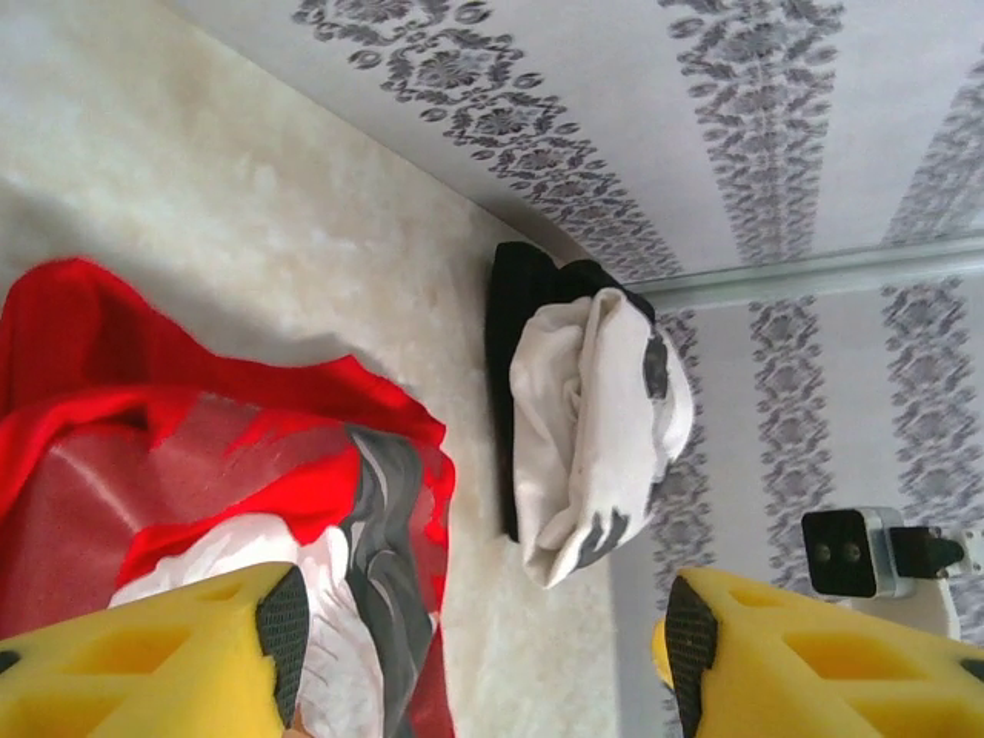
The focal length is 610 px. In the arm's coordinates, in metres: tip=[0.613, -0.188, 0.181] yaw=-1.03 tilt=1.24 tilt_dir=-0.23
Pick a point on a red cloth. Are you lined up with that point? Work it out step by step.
Red cloth: at (97, 368)
Going straight down, the gripper lands at: (38, 576)
Offset right in the image ≈ 0.003 m
Offset up in the image ≈ 0.054 m
Image right, in the arm's axes = (cos(yaw), sin(yaw)) = (cos(-1.03), sin(-1.03)) = (0.515, -0.857)
Image up, in the arm's axes = (-sin(yaw), cos(yaw)) = (0.857, 0.515)
Move = offset right × image right + offset up × image up = 0.003 × (0.515, -0.857) + 0.054 × (0.857, 0.515) = (0.048, 0.025) m
Target = tip + move = (0.613, -0.188) + (0.048, 0.025) = (0.661, -0.163) m
Distance to move = √(0.048² + 0.025²) = 0.054 m
Lined up (within 0.02 m)? 0.054 ≥ 0.02, so no
